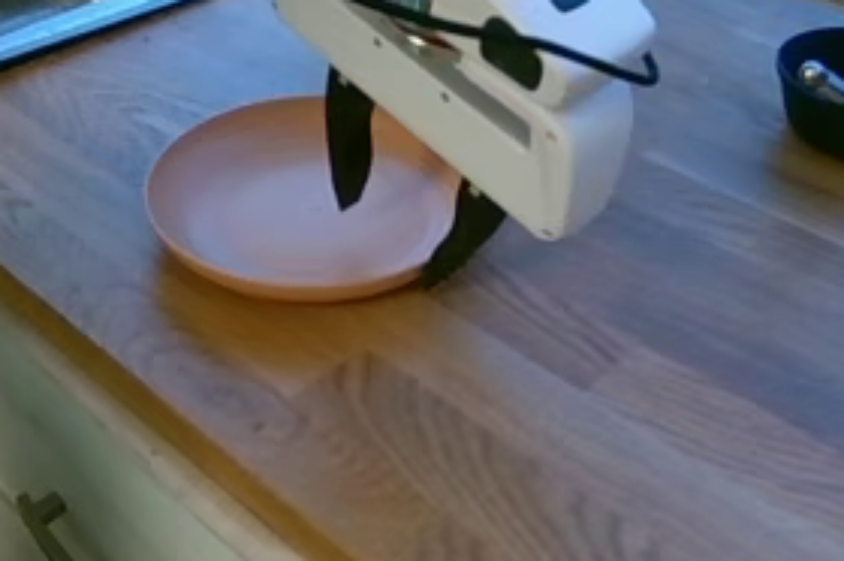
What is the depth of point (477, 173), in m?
0.53
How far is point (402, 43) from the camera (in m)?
0.54
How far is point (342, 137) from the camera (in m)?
0.61
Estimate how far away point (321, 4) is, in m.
0.57
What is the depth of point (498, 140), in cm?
51.2
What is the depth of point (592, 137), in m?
0.48
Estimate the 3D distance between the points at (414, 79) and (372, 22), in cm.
3.4
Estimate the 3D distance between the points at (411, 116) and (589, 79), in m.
0.12
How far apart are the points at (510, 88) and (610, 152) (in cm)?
5.0
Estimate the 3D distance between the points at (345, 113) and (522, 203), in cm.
12.4
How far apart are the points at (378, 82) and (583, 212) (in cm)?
11.9
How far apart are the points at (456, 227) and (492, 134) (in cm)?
7.3
